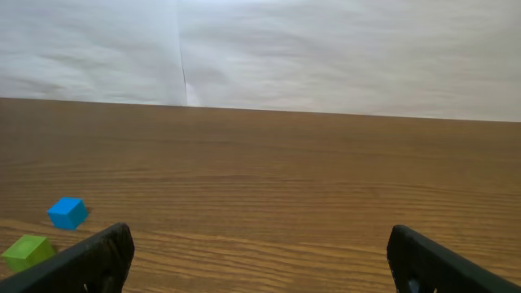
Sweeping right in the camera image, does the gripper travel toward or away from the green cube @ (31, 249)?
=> away from
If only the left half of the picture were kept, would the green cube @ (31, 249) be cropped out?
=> no
